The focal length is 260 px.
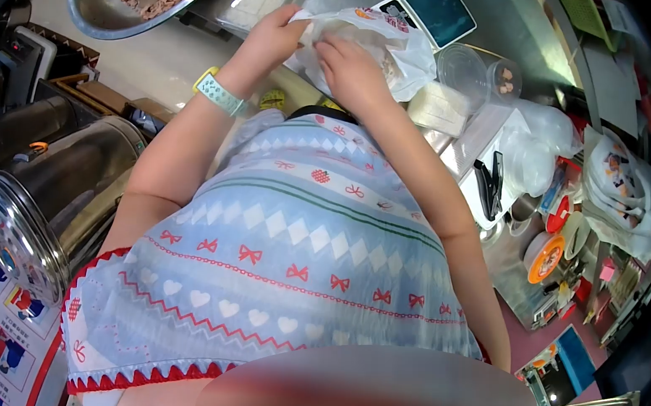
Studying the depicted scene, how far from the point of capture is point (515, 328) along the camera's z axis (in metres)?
1.127

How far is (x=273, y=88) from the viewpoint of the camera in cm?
116.2

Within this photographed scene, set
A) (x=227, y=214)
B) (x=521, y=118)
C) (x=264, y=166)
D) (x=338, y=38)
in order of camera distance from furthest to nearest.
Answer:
(x=521, y=118) → (x=338, y=38) → (x=264, y=166) → (x=227, y=214)

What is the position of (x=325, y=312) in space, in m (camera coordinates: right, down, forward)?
(0.001, 0.080, 0.177)

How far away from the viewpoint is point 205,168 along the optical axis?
0.960 feet

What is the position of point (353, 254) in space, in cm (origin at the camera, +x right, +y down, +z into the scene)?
(2.4, 4.3, 21.1)

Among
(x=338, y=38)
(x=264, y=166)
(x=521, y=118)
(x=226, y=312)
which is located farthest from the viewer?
(x=521, y=118)

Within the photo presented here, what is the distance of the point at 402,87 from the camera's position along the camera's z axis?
0.374m

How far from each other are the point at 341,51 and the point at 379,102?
0.093 m

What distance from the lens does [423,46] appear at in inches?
12.93

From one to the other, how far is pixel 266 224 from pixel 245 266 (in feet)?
0.128

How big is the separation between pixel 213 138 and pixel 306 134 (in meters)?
0.144

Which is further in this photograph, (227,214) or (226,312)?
(227,214)

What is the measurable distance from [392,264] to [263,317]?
117 mm

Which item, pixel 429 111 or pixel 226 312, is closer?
pixel 226 312

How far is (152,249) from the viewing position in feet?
0.529

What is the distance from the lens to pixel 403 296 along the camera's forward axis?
200 millimetres

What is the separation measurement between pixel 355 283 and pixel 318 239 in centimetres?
4.6

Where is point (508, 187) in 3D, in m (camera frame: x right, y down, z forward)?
(0.418, -0.044, 0.479)

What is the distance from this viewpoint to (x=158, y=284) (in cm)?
14.4

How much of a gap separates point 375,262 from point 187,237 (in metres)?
0.157

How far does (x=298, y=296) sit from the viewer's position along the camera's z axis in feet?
0.582
